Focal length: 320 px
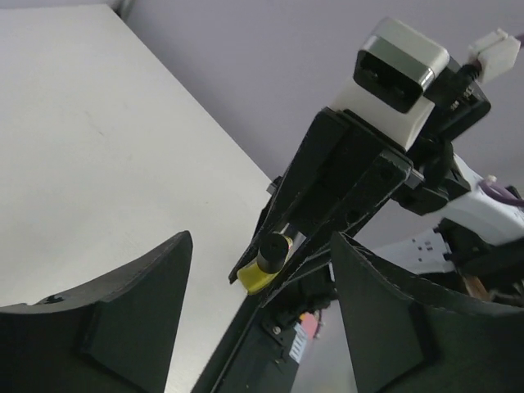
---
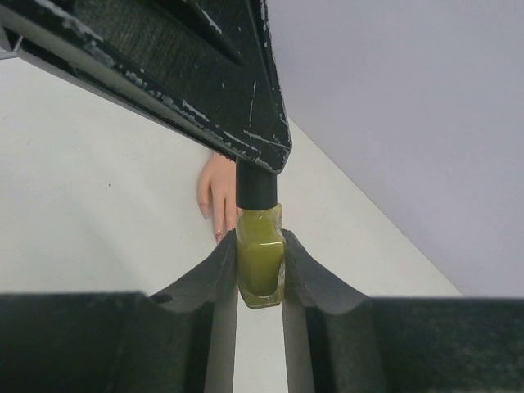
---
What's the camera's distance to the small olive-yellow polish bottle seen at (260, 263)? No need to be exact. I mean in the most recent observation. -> 0.11 meters.
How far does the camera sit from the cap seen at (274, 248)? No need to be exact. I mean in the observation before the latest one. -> 0.19 meters.
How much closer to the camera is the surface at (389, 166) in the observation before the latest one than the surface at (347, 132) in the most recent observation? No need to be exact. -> 0.48 meters.
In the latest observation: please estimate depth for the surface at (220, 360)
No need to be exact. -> 0.09 meters.
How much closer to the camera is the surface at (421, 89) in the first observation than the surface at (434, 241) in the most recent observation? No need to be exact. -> 0.50 meters.
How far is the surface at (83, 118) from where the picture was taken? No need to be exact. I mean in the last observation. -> 0.53 meters.
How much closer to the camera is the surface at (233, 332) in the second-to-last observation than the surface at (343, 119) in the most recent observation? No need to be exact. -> 0.09 meters.
